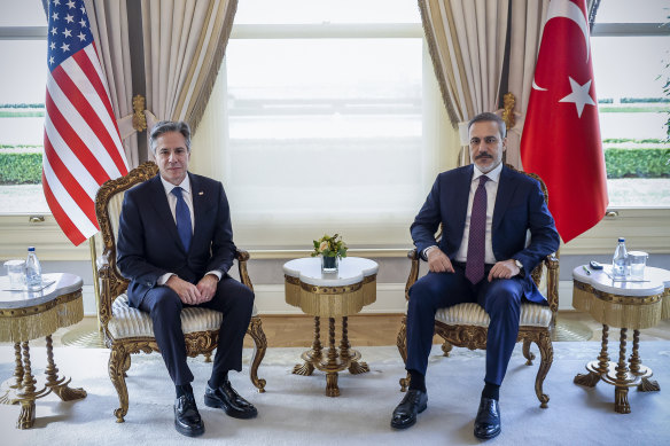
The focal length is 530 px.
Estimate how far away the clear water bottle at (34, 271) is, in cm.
271.9
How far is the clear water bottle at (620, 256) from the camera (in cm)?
279.9
